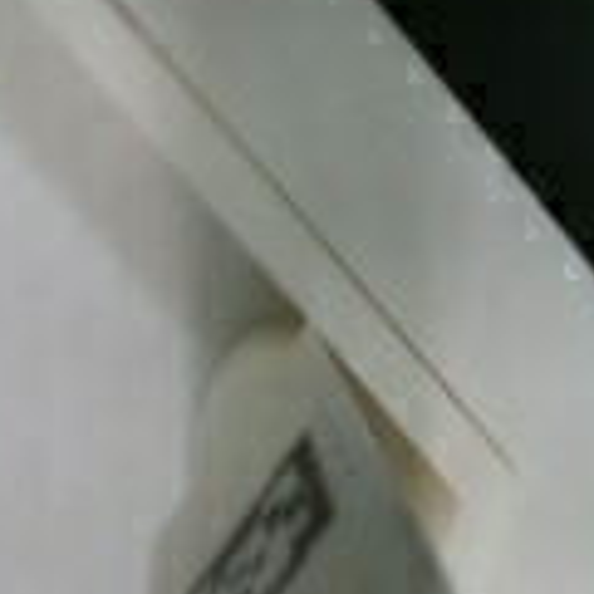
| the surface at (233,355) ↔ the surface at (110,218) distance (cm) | 3 |
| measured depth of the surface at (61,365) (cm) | 14 |
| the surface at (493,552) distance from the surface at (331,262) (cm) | 4 |
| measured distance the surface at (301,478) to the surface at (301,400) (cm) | 1 |
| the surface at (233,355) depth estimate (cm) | 14 |
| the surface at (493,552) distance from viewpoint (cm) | 12 |
